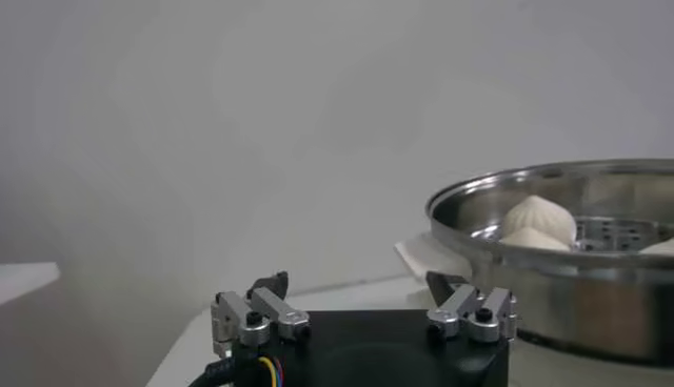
What's the as-the-crow-flies distance from the surface at (628, 257) to the surface at (160, 176)? I'd say 67.5 centimetres.
Give me the depth of the surface at (638, 67). I'd estimate 63.7 centimetres.
Distance of the surface at (160, 176) from the lens? Roughly 64.4 centimetres from the viewpoint.
Range to the surface at (50, 97)? Maybe 60.2 centimetres.
What's the depth to the surface at (628, 257)? 20.0 centimetres from the camera.
From the camera's viewpoint, is the surface at (606, 282) closer in than the surface at (577, 54)? True or false? True
What's the distance to the surface at (321, 260) from the camera position? Maybe 69.7 centimetres.
If you measured straight from the surface at (50, 97) to the surface at (321, 260) with a ruler, what would you get? Around 57.0 centimetres.
